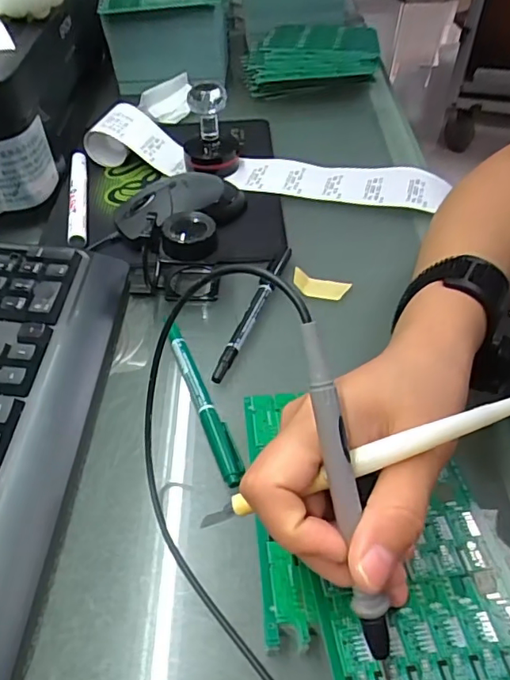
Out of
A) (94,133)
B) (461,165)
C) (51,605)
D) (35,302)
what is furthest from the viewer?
(461,165)

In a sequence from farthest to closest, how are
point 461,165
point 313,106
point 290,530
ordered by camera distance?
point 461,165, point 313,106, point 290,530

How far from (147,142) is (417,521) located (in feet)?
1.494

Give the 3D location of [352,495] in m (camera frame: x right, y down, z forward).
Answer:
(0.036, 0.058, 0.194)

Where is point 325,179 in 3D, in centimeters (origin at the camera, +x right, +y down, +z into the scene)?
(6.4, -14.9, 50.0)

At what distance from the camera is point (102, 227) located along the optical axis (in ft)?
1.501

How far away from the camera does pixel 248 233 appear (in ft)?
1.485

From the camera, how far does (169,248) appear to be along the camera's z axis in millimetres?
364

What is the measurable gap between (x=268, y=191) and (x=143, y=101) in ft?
0.736

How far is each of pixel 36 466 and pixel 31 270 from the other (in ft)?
0.517

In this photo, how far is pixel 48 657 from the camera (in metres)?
0.229

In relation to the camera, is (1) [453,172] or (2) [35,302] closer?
(2) [35,302]

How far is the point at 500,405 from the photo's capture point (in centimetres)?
19.7

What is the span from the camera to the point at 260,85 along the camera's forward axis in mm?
627

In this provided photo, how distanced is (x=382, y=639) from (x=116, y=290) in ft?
0.945

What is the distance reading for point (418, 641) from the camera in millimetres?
216

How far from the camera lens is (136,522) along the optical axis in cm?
27.5

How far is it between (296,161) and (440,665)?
0.430 m

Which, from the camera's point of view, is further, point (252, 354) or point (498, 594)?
point (252, 354)

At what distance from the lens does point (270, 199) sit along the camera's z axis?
1.589 ft

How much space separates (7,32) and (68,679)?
0.481m

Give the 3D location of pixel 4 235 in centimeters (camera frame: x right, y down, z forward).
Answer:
(-22.0, -9.1, 45.5)

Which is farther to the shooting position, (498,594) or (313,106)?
(313,106)
